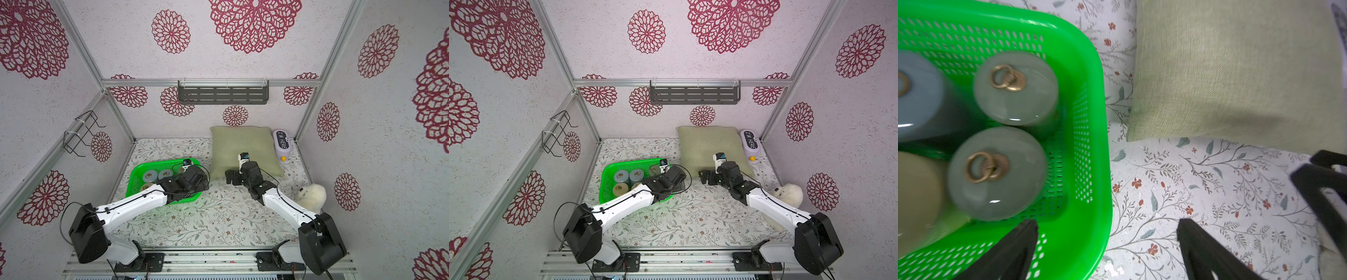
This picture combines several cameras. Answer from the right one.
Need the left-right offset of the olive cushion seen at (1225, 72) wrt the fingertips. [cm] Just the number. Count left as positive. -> -13.4
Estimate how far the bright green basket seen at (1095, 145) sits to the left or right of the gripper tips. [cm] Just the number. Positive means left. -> 1.7
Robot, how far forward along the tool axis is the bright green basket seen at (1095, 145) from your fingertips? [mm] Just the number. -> 76
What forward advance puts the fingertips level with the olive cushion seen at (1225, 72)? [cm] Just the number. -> 13.5
